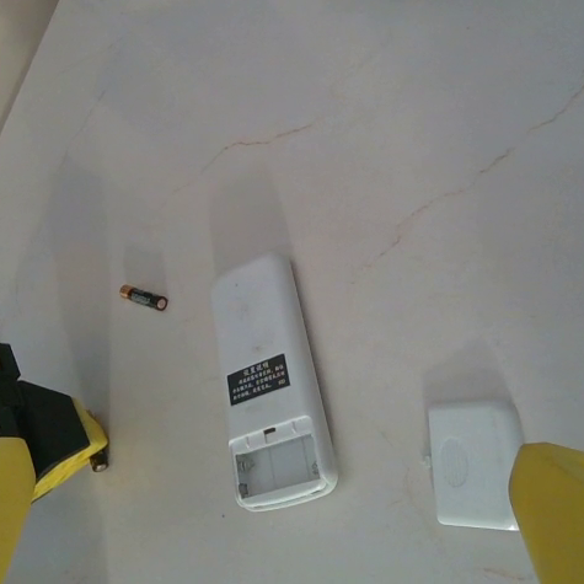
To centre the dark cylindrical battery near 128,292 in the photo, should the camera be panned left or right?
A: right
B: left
B
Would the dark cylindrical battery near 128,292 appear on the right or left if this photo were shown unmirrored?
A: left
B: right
A
